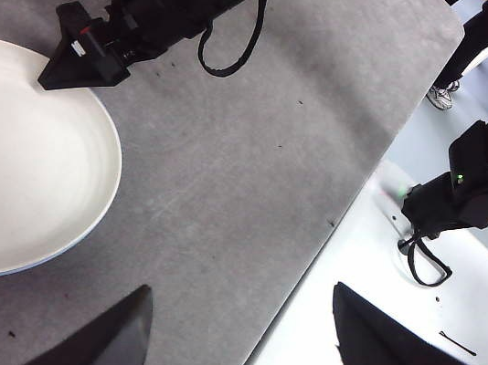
- Figure out whether the white plate at pixel (19, 159) lies left or right of the hand.
A. right
B. left
- B
- The white plate at pixel (19, 159): still ahead of the fingertips after they advance 300 mm in the direction they face?
A. Yes
B. No
- B
